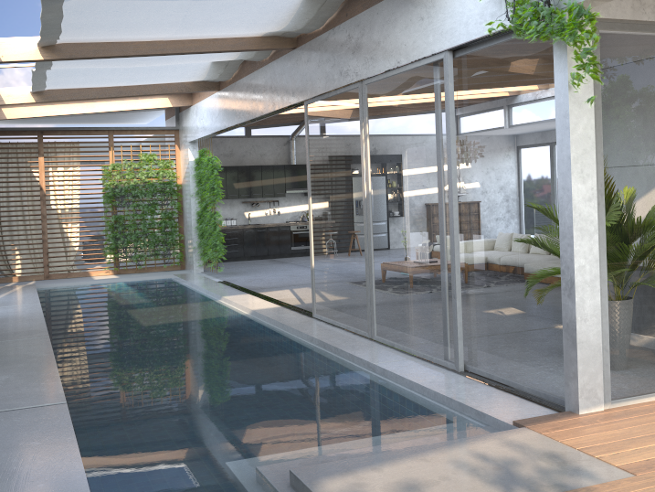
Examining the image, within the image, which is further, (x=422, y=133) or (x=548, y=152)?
(x=422, y=133)

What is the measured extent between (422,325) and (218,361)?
6.91 feet

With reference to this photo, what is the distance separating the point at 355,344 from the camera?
8418 millimetres

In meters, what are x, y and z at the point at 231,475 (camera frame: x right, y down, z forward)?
(-0.56, 1.34, 4.85)

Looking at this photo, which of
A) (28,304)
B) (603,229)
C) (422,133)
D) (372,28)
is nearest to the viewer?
(603,229)

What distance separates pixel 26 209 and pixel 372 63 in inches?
433

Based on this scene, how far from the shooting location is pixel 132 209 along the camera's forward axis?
1736 cm

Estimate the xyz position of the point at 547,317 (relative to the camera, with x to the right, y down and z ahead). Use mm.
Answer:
(1590, 517, 5820)

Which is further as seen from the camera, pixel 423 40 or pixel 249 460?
pixel 423 40

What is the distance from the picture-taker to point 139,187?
17.3m

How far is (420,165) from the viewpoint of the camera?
7.32 meters

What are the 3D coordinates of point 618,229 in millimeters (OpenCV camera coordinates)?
(2010, -110, 5532)

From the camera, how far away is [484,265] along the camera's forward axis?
6.57 m

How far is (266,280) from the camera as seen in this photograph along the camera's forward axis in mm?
15039

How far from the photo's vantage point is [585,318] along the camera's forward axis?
5.39 m

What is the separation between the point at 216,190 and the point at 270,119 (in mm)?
3308

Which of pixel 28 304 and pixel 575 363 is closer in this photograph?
pixel 575 363

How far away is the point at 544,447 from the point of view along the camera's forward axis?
480cm

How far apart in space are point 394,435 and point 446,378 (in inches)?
55.5

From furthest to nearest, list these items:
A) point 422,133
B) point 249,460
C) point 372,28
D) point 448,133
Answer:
point 372,28, point 422,133, point 448,133, point 249,460

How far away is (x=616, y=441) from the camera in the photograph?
4.83 metres

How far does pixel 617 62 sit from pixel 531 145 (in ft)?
2.73

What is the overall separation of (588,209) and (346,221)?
13.2ft
